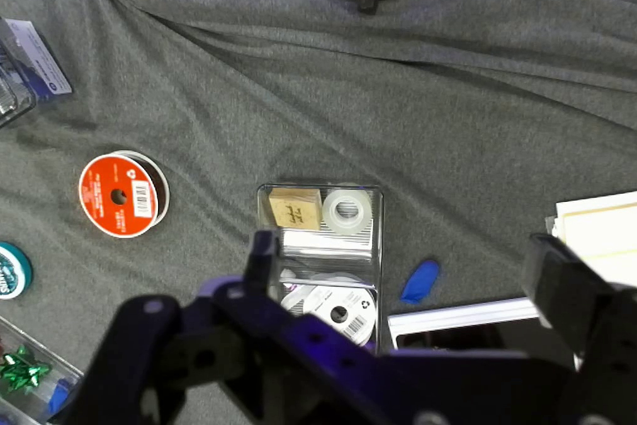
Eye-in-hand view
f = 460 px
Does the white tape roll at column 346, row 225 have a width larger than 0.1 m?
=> No
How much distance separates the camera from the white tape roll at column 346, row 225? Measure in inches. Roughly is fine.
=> 20 in
